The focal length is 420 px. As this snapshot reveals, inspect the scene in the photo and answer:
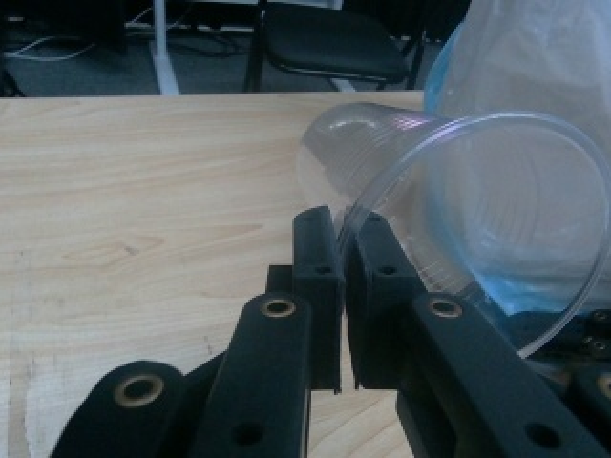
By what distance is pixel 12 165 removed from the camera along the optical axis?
1.002 ft

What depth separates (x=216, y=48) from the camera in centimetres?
189.9

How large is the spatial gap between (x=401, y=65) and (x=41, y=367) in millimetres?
1036

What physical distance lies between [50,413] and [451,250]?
238 mm

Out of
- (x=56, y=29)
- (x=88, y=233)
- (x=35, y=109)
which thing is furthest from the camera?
(x=56, y=29)

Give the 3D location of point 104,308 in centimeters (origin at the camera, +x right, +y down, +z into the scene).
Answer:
(-11.8, 4.6, 24.0)

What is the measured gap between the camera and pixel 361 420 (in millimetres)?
224

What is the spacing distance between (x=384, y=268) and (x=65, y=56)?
6.320ft

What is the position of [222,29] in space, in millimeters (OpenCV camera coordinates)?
(-411, -986, 2034)

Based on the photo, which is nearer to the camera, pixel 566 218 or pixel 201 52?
pixel 566 218

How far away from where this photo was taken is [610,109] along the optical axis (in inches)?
6.78

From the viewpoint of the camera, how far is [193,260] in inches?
10.91

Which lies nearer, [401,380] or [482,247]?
[401,380]

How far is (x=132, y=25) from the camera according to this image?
182.5 centimetres

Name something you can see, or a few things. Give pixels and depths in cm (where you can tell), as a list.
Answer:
- clear plastic cup (474, 214)
- table (86, 201): 29.5 cm

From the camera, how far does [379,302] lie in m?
0.080

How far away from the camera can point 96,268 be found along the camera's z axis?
25.8 cm

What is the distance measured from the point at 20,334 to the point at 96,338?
0.039m
